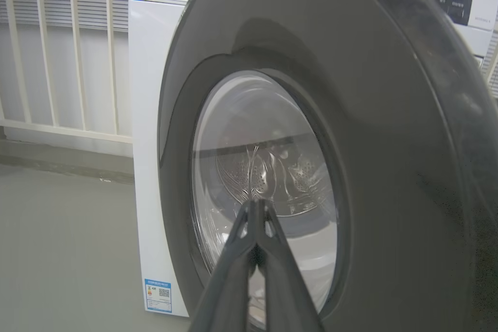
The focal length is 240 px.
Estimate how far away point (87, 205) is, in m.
0.98
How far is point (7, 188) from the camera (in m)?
1.01
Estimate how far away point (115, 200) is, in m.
1.03
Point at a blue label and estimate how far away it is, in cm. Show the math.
Position in the image: (158, 295)
Endpoints: (144, 296), (172, 296)
Apparent span = 172 − 144 = 28 px
Actual span ≈ 7.0 cm
Distance from the camera = focal length × actual span ÷ apparent span = 240 × 7.0 ÷ 28 = 60.0 cm
